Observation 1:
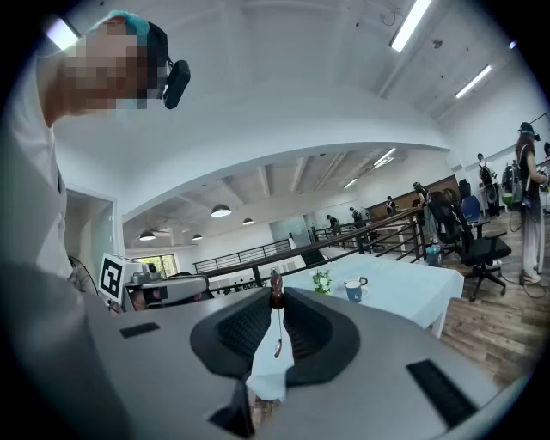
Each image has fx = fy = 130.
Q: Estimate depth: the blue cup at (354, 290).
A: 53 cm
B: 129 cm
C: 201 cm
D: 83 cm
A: A
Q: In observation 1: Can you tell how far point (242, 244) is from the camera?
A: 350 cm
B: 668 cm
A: B
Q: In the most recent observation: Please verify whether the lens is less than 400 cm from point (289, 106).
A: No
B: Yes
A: B
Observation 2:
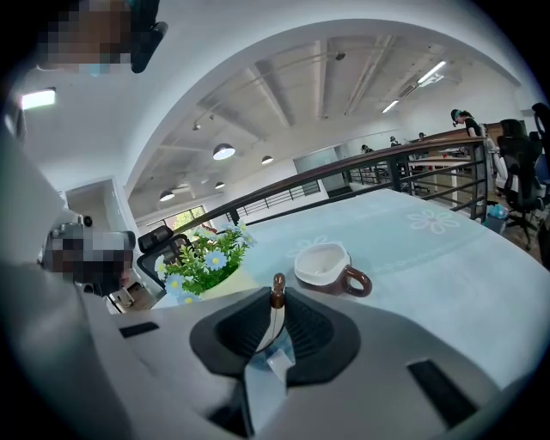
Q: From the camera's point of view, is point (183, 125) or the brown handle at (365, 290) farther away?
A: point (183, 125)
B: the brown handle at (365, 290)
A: A
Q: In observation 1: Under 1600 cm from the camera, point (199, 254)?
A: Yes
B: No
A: A
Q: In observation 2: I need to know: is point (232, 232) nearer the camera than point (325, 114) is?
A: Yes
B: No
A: A
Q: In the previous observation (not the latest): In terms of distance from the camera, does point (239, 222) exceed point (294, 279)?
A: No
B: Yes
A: B
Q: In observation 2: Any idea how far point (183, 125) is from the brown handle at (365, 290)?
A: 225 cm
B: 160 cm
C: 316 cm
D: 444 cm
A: D
